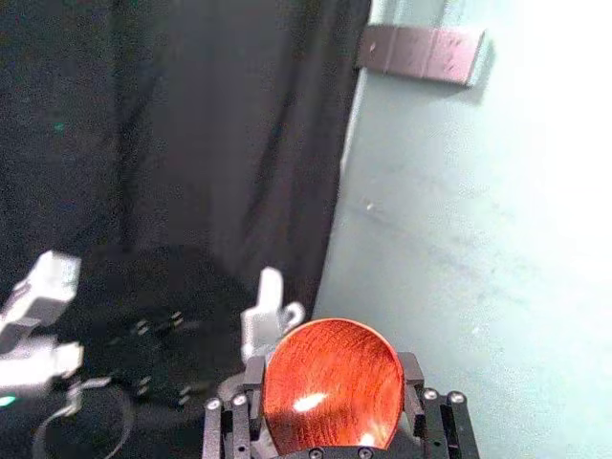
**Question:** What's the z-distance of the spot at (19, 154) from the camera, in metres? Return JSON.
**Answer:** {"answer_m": 0.613}

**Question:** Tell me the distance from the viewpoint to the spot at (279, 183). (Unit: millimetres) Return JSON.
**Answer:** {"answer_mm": 900}

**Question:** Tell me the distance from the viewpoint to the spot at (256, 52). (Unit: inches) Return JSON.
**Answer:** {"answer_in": 29.5}

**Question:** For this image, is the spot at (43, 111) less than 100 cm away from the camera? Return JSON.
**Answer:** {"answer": true}

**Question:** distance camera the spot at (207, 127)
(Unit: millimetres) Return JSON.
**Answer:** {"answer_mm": 773}

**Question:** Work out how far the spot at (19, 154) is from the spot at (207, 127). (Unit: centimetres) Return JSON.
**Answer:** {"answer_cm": 32.4}

